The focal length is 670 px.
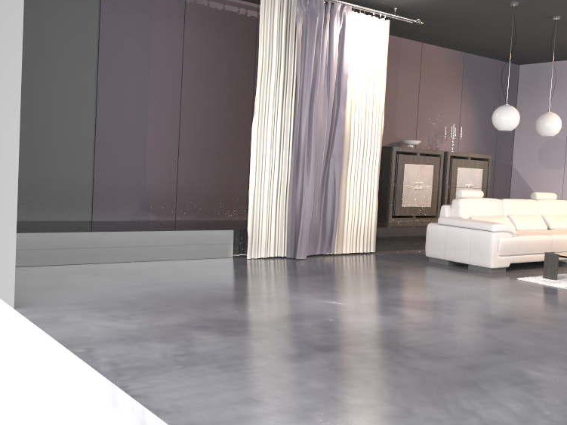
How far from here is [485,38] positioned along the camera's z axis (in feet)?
31.2

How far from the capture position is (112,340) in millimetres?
3703

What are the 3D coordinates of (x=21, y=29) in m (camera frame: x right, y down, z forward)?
(-1.65, -1.15, 4.24)

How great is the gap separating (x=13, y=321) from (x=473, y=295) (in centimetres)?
361

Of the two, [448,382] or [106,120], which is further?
[106,120]

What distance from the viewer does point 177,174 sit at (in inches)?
309

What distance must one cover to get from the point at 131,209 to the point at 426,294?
3.57 m

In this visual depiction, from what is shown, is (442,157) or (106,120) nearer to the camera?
(106,120)

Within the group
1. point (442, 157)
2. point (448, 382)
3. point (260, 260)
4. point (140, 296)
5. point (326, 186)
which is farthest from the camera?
point (442, 157)

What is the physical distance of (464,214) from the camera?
25.1ft

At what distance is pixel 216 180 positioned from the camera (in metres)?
8.17

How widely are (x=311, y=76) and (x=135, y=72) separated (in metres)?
1.96

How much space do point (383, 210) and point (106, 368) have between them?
6.72 m

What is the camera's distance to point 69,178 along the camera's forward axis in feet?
23.4

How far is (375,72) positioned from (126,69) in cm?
291

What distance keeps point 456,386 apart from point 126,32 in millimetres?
5608

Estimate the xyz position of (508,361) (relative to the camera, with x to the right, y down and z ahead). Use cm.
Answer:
(125, 83, 369)

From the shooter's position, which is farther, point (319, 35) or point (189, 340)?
point (319, 35)

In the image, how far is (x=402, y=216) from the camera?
990 centimetres

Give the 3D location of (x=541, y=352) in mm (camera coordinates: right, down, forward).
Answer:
(1525, 825, 3923)

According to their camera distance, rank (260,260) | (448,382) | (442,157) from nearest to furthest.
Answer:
(448,382) < (260,260) < (442,157)

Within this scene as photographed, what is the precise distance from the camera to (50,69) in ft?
22.7

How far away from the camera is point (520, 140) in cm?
1151
